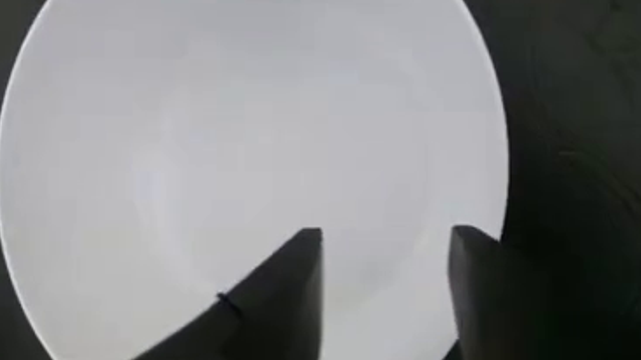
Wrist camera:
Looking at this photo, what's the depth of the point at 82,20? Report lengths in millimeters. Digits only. 185
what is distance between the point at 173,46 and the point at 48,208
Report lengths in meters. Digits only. 0.071
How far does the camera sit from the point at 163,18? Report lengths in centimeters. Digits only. 19.5
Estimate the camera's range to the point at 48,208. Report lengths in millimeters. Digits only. 189
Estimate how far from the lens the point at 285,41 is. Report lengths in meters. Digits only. 0.207
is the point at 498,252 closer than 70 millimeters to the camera nope
